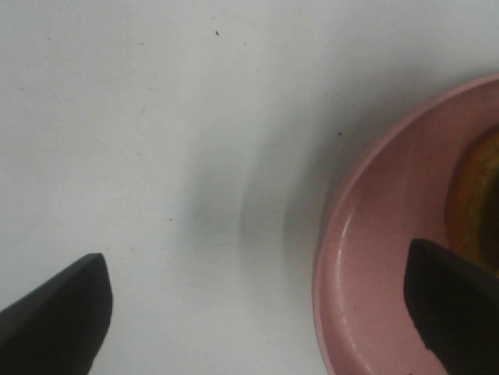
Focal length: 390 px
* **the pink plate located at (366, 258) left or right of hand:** Right
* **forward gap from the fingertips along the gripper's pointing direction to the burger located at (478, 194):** 71 mm
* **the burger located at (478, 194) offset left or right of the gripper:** Right 112 mm
